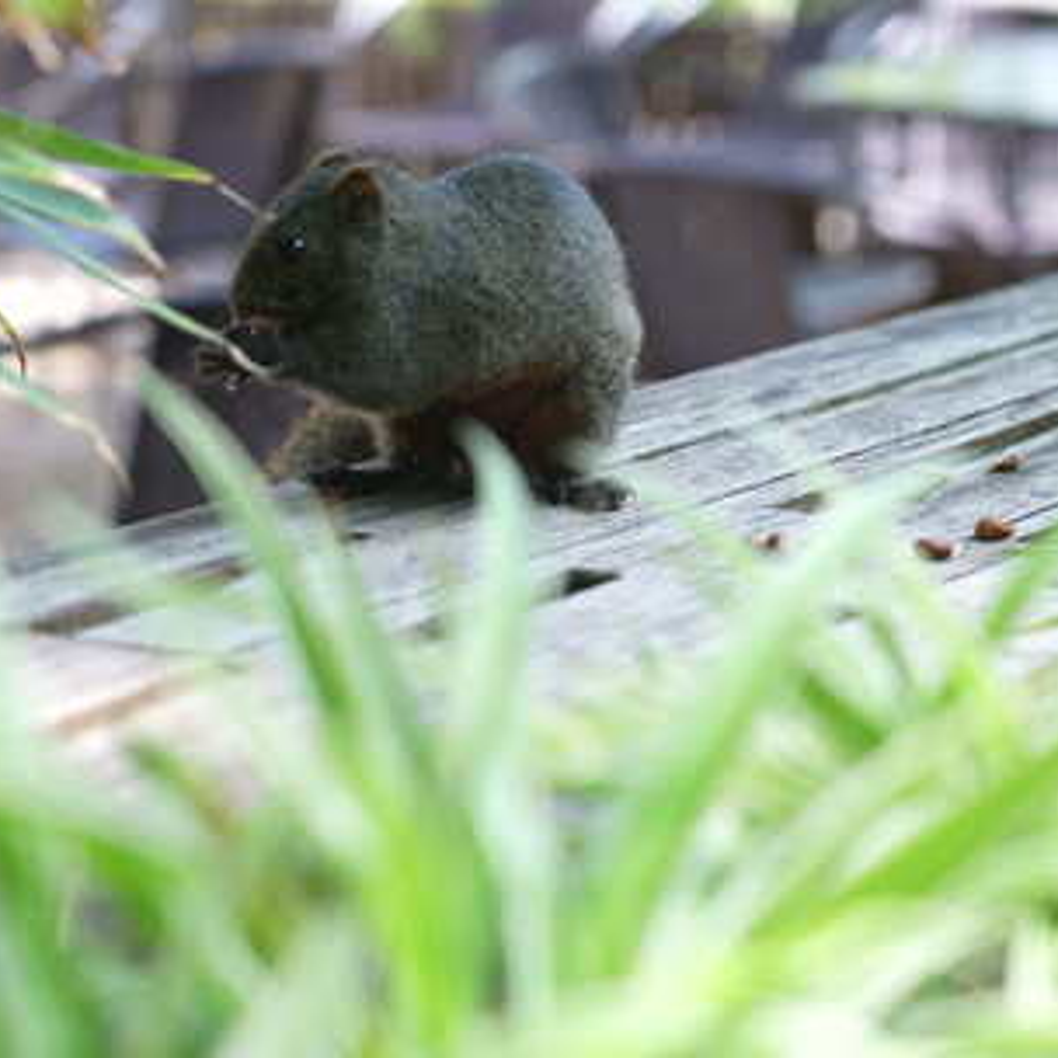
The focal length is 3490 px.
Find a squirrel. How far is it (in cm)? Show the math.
Location: (440, 321)
Opposite edges: (234, 283), (635, 360)
Span in the image = √((635 - 234)² + (360 - 283)²) = 408 px
Physical span ≈ 14.5 cm
Depth = focal length · physical span / span in the image = 3490 · 14.5 / 408 = 124.0 cm
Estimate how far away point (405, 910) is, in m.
0.792
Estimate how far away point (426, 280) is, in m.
1.233
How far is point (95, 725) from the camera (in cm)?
98.1
